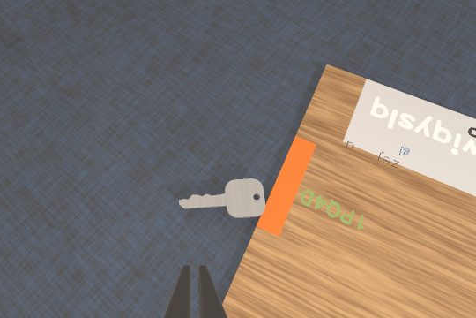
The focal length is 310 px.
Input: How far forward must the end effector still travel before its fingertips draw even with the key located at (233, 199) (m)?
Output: 0.075 meters
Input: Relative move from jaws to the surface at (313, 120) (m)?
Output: right: 0.081 meters, up: 0.037 meters and forward: 0.110 meters
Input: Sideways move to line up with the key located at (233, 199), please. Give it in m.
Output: right: 0.024 meters
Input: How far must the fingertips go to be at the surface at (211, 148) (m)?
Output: 0.105 meters
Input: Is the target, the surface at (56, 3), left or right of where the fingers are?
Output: left
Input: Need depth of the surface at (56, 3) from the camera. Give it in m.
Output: 0.260 meters
